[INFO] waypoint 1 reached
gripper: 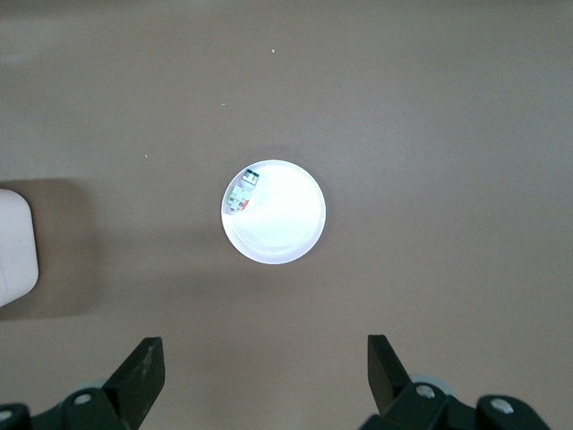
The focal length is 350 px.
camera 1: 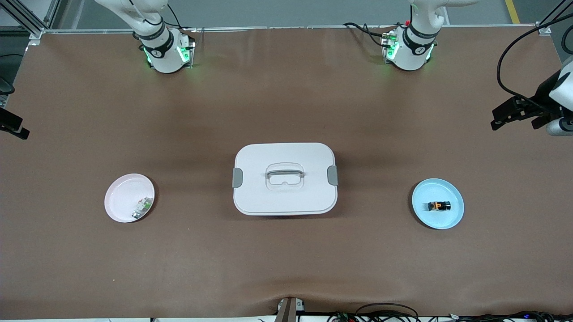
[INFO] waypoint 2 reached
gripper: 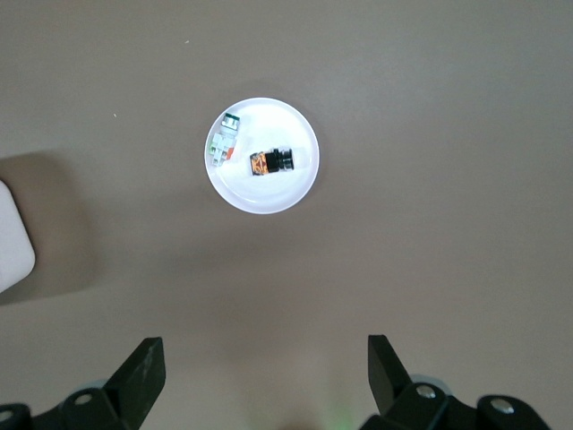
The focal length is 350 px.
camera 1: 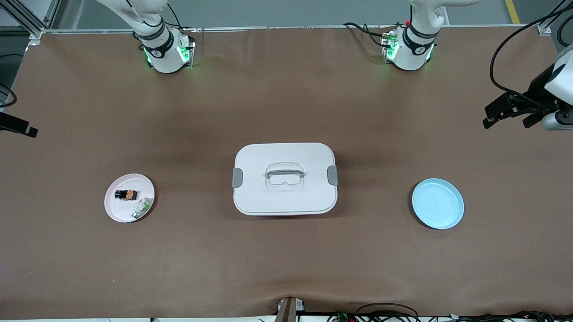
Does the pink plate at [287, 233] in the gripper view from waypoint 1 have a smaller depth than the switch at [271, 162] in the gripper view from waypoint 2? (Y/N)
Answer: N
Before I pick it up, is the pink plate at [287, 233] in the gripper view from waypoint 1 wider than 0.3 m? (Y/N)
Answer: N
